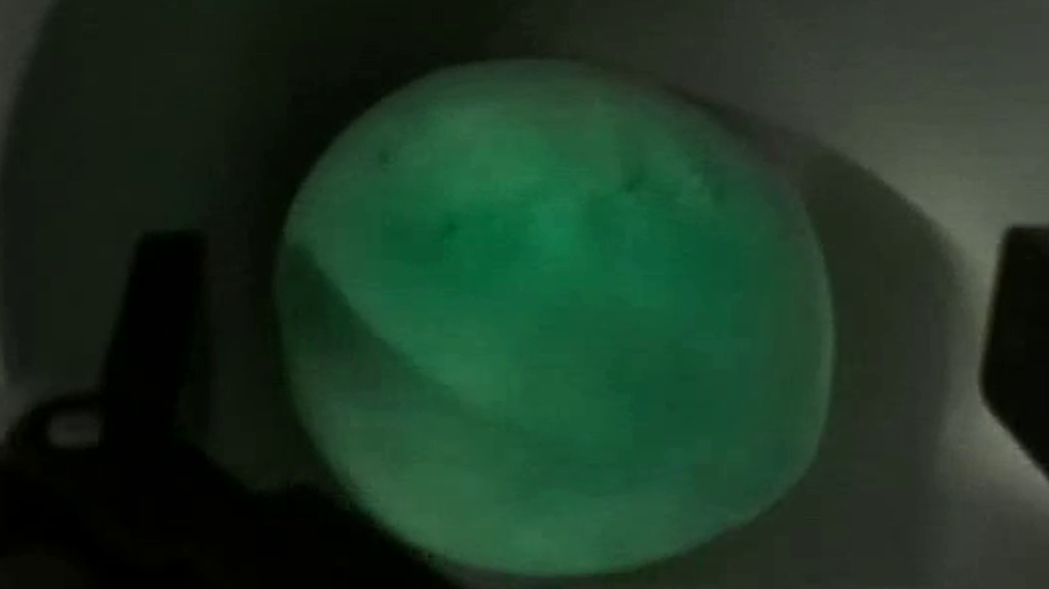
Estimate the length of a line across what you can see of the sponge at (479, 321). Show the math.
Real size ~ 5.6 cm
Edge pixels: (279, 331), (833, 304)
Apparent size = sqrt((833 - 279)**2 + (331 - 304)**2) = 555 px
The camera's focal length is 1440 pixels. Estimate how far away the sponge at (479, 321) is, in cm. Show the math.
Distance from the camera = focal length * real size / apparent size = 1440 * 5.6 / 555 = 14.5 cm
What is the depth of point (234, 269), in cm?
16.0
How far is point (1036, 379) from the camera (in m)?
0.141
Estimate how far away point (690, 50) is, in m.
0.152
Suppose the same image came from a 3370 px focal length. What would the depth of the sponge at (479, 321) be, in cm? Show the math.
Distance from the camera = focal length * real size / apparent size = 3370 * 5.6 / 555 = 34.0 cm
